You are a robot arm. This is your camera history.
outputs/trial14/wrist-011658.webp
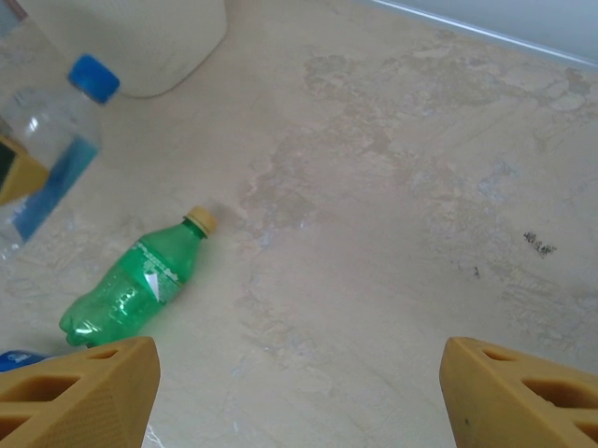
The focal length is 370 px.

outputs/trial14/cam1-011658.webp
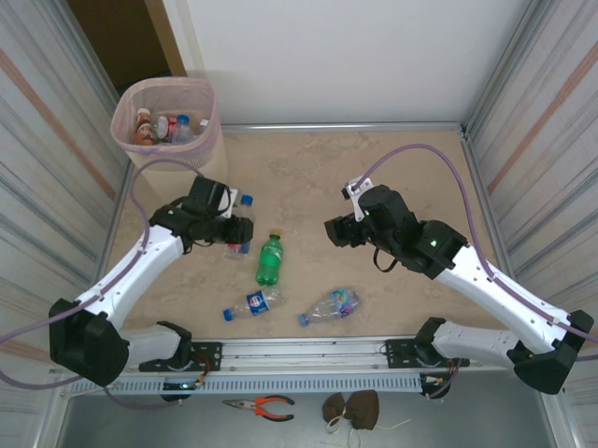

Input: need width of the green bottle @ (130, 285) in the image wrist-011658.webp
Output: The width of the green bottle @ (130, 285) in the image wrist-011658.webp is 58 millimetres.
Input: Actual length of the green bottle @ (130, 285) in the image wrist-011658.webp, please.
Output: Measured along its longest side, the green bottle @ (130, 285) in the image wrist-011658.webp is about 161 millimetres.
